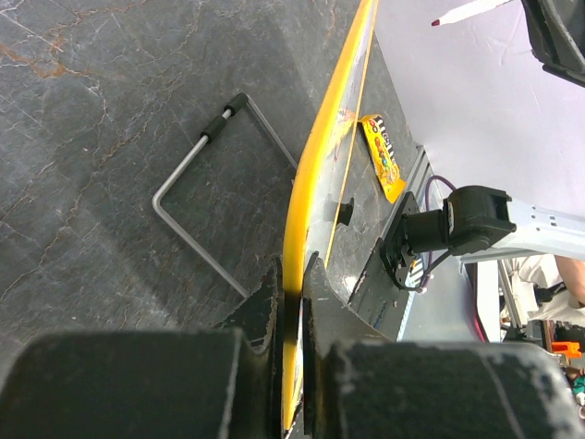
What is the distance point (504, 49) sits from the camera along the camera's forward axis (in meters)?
0.64

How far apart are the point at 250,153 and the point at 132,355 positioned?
0.29 meters

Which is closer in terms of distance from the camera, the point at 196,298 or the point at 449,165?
the point at 196,298

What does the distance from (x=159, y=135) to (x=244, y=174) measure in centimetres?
8.1

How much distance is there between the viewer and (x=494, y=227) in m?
0.46

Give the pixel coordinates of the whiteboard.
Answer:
(317, 173)

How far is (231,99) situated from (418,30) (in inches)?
20.75

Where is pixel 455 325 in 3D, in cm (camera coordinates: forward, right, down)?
(72.6, 33.1, 21.6)

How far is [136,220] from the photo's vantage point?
222mm

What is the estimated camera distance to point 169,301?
228 mm

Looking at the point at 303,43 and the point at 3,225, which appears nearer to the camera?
the point at 3,225

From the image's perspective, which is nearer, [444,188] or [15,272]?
[15,272]

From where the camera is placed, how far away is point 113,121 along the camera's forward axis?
0.728 feet

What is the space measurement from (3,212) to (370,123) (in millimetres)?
455

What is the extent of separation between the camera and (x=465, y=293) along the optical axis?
85.1 centimetres

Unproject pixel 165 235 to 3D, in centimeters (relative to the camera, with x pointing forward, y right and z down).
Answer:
(23.6, -8.2, 1.0)

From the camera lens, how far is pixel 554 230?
0.47 m

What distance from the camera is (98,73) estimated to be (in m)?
0.22
